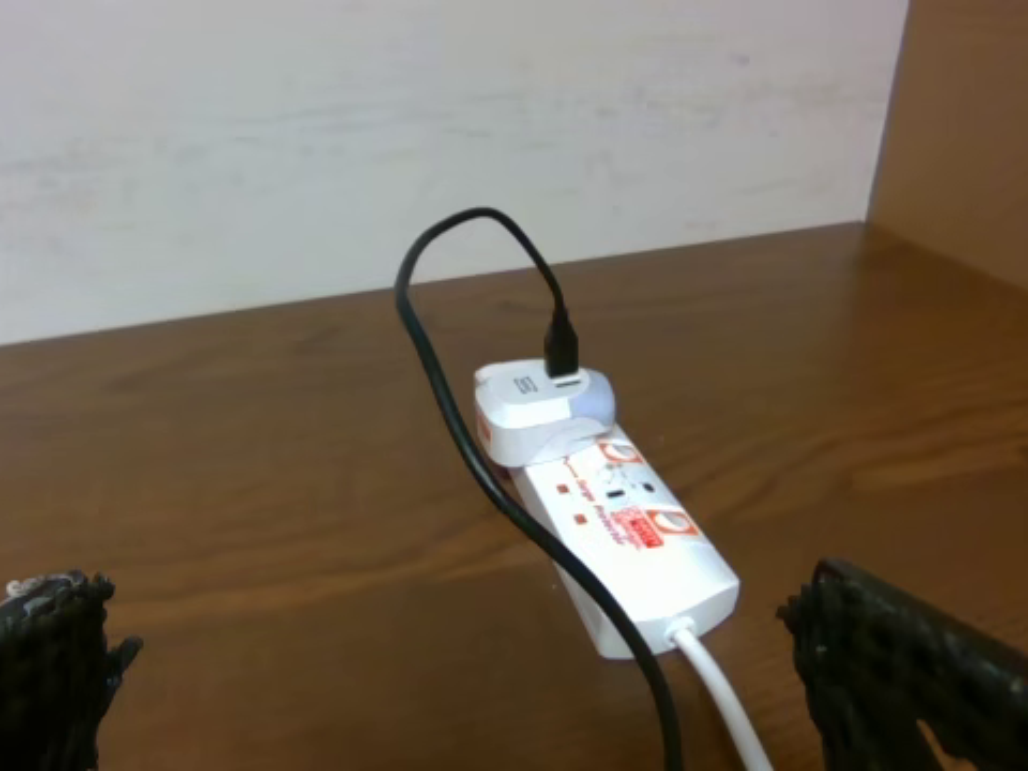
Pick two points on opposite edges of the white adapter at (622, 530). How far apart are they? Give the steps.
True size ≈ 15.2 cm
Edges: (511, 362), (686, 627)
Size in the image = √((686 - 511)² + (627 - 362)²) = 318 px
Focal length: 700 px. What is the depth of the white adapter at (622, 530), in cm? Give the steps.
Depth = focal length · true size / size in the image = 700 · 15.2 / 318 = 33.5 cm
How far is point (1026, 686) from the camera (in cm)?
6.2
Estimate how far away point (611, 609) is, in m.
0.27
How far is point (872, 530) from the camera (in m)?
0.32
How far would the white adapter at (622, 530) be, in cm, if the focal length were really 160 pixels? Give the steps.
Depth = focal length · true size / size in the image = 160 · 15.2 / 318 = 7.6 cm
